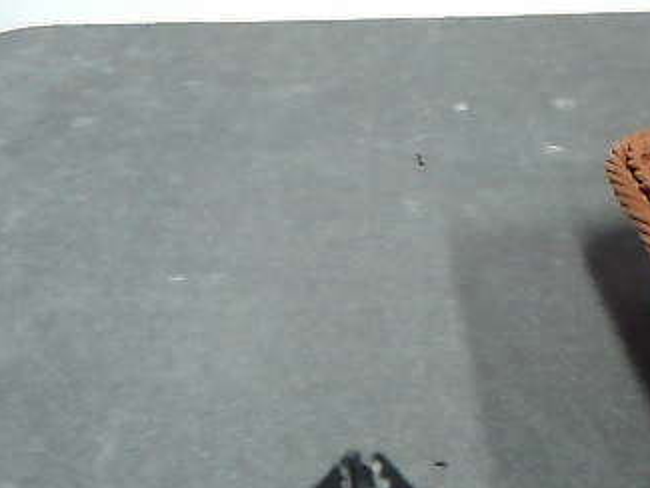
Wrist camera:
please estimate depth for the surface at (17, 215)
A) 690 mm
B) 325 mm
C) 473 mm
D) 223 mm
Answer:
C)
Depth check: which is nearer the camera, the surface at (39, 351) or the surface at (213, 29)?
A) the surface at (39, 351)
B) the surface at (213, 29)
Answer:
A)
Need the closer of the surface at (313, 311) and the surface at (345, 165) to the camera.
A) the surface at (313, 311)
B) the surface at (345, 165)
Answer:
A)
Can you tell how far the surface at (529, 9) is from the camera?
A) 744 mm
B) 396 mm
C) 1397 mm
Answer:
A)
